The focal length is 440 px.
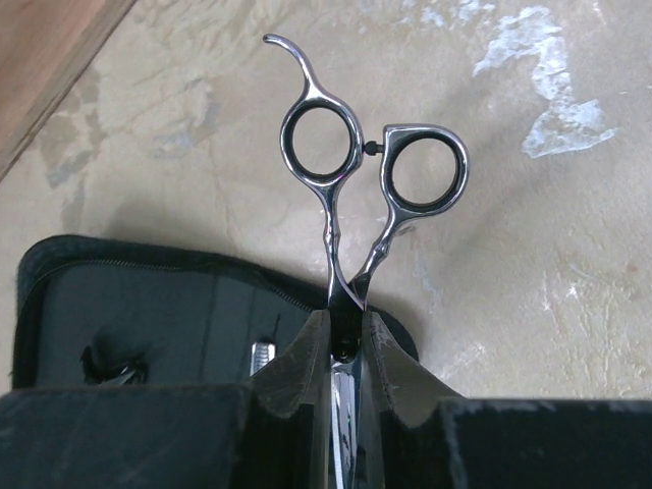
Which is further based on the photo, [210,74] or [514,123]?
[210,74]

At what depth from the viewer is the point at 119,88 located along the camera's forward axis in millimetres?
220

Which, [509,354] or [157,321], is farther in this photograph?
[157,321]

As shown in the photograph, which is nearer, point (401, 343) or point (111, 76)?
point (401, 343)

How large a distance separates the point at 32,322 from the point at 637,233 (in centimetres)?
26.3

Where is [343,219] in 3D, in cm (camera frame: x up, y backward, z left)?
(1.1, -20.0, -0.8)

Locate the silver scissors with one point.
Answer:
[330, 234]

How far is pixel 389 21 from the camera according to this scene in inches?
6.98

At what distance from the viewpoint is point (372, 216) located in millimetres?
195

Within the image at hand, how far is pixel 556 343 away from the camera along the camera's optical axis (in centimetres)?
18.2

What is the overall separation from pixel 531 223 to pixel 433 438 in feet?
0.540

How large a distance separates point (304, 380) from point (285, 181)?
0.131 meters

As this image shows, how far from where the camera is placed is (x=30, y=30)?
0.214 meters

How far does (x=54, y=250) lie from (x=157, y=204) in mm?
49

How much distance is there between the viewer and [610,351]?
0.176 meters

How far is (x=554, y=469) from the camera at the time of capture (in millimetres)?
29

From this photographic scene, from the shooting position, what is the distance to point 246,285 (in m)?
0.215

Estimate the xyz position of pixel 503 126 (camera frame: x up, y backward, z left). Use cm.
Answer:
(4.7, -17.2, -7.1)
